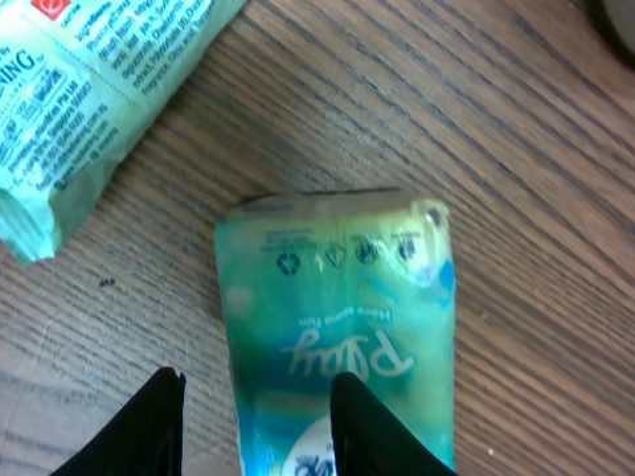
How far in front of the end effector tip, along its axis, is the green packet @ (335, 269)? Answer in a sentence.
Answer:
Along where the gripper points, the separation between its tips and the green packet @ (335, 269) is 0.5 cm.
lateral delta fingertips to the green packet @ (335, 269)
Answer in a sentence.
Answer:
I need to move sideways to line up with the green packet @ (335, 269), and the move is 1.4 cm to the right.
up or down, gripper frame, gripper line to the green packet @ (335, 269), how far
Answer in a sentence.
Answer:
In the gripper's frame, the green packet @ (335, 269) sits relative to its pointing line, up or down, at 2.9 cm up.
